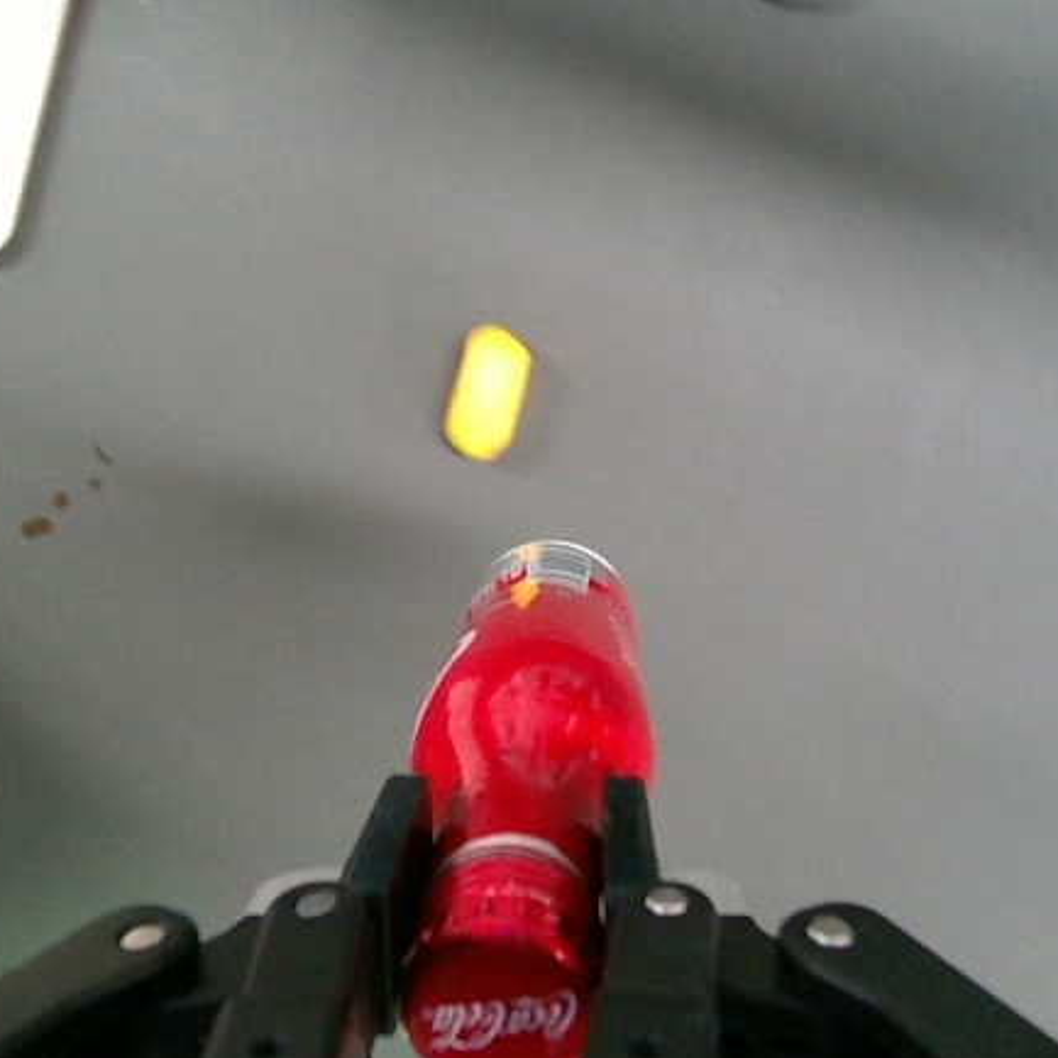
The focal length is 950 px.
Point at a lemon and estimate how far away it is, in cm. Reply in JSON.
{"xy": [487, 392], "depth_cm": 57.3}
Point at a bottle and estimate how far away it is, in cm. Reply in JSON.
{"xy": [526, 763], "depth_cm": 14.8}
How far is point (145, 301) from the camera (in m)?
0.610
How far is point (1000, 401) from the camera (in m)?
0.609
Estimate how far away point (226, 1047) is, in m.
0.080
